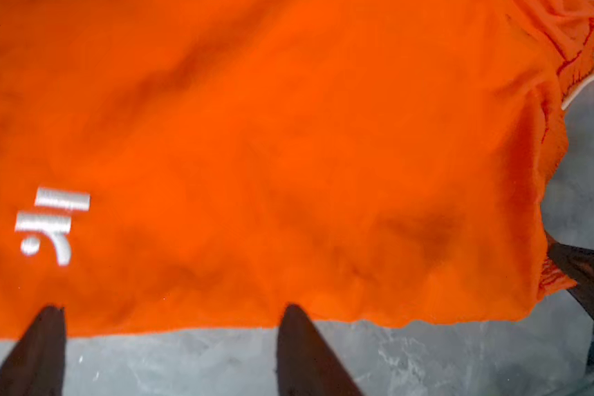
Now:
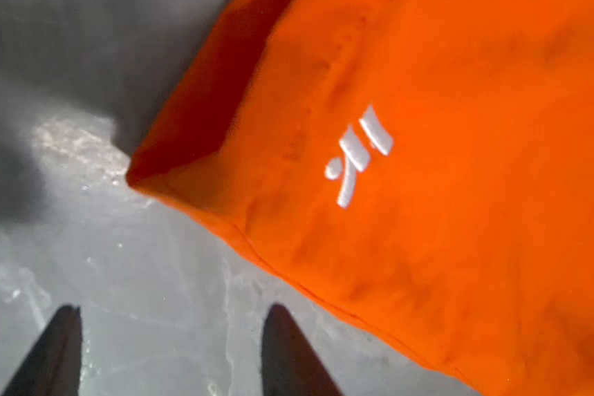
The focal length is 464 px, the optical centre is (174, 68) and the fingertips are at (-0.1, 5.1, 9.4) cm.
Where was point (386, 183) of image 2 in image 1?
[104, 225]
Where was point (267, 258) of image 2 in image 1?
[1, 332]
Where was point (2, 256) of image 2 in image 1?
out of view
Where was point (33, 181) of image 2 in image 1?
out of view
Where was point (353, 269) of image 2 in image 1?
[109, 297]
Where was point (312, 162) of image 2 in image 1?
[1, 252]
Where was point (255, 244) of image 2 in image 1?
out of view
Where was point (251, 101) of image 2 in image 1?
out of view
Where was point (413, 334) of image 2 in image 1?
[213, 314]
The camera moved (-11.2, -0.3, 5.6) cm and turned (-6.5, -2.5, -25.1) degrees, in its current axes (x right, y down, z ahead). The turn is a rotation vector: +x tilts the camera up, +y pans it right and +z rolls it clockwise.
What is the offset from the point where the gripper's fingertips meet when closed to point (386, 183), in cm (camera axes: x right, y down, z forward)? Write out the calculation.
Same point in image 1: (104, 225)
Lens distortion: small
With the camera's turn undone = (104, 225) rotated by (6.5, 2.5, 25.1) degrees = (79, 131)
Shift in x = 79 - 386 = -307 px
Pixels from centre = 79 - 174 = -95 px
Depth = (focal length * move right - pixels from centre * move ahead) / shift = (464 * (-11.2) - (-95) * 5.6) / (-307) = (-5196.8 - (-532)) / (-307) = -4664.8 / (-307) = 15.2 cm
Right of the camera ~ 7.0 cm
Down from the camera ~ 3.5 cm
From the fingertips = (right, down, depth) - fingertips = (7.0, 3.5, 15.2) - (-0.1, 5.1, 9.4) = (7.1, -1.6, 5.8) cm
Between the fingers? no
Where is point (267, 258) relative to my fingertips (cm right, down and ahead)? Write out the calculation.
Same point in image 1: (1, 332)
Lens distortion: small
With the camera's turn undone = (1, 332) rotated by (6.5, 2.5, 25.1) degrees = (-48, 178)
Shift in x = -48 - 267 = -315 px
Pixels from centre = -48 - 174 = -222 px
Depth = (focal length * move right - pixels from centre * move ahead) / shift = (464 * (-11.2) - (-222) * 5.6) / (-315) = (-5196.8 - (-1243.2)) / (-315) = -3953.6 / (-315) = 12.6 cm
Right of the camera ~ 2.5 cm
Down from the camera ~ 4.8 cm
From the fingertips = (right, down, depth) - fingertips = (2.5, 4.8, 12.6) - (-0.1, 5.1, 9.4) = (2.6, -0.3, 3.2) cm
Between the fingers? no
